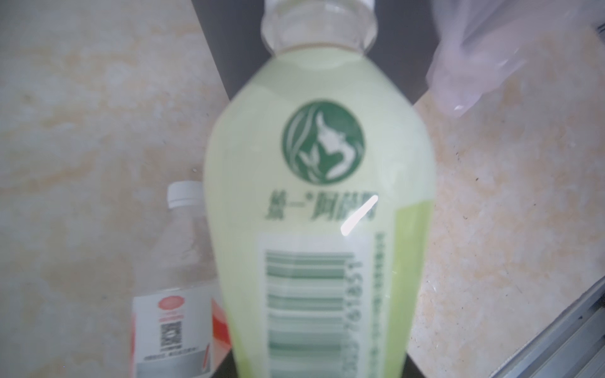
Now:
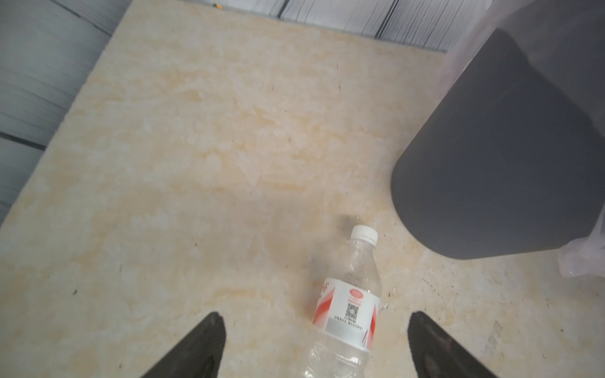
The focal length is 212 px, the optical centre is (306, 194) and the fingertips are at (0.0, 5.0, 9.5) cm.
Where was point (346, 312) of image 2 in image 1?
[161, 341]
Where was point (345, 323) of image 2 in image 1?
[164, 359]
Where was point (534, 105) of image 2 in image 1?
out of view
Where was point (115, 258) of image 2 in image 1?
out of view
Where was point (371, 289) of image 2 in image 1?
[207, 274]
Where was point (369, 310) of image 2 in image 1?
[202, 313]
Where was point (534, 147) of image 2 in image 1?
out of view
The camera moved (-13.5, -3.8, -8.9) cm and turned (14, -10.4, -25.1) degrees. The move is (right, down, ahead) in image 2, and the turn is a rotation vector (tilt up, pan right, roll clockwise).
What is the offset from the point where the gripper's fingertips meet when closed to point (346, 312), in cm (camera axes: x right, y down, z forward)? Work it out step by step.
Same point in image 1: (161, 341)
Lens distortion: small
Corrected for the turn = (161, 341) rotated by (-14, 10.4, 25.1) degrees = (134, 327)
Disparity in x = 134 - 346 = -212 px
Pixels from centre = 134 - 306 = -172 px
Depth = (focal length * move right - pixels from centre * move ahead) / disparity = (212 * (-13.5) - (-172) * (-8.9)) / (-212) = (-2862 - 1530.8) / (-212) = -4392.8 / (-212) = 20.7 cm
Right of the camera: about 3.9 cm
Down from the camera: about 10.8 cm
Offset = (right, down, depth) - fingertips = (3.9, 10.8, 20.7) - (0.0, 5.0, 9.5) = (3.9, 5.8, 11.2) cm
Between the fingers? no
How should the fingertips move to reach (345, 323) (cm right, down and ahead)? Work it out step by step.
Same point in image 1: (164, 359)
Lens distortion: small
Corrected for the turn = (164, 359) rotated by (-14, 10.4, 25.1) degrees = (124, 347)
Disparity in x = 124 - 345 = -221 px
Pixels from centre = 124 - 306 = -182 px
Depth = (focal length * move right - pixels from centre * move ahead) / disparity = (212 * (-13.5) - (-182) * (-8.9)) / (-221) = (-2862 - 1619.8) / (-221) = -4481.8 / (-221) = 20.3 cm
Right of the camera: about 3.7 cm
Down from the camera: about 11.6 cm
Offset = (right, down, depth) - fingertips = (3.7, 11.6, 20.3) - (0.0, 5.0, 9.5) = (3.7, 6.6, 10.8) cm
Between the fingers? no
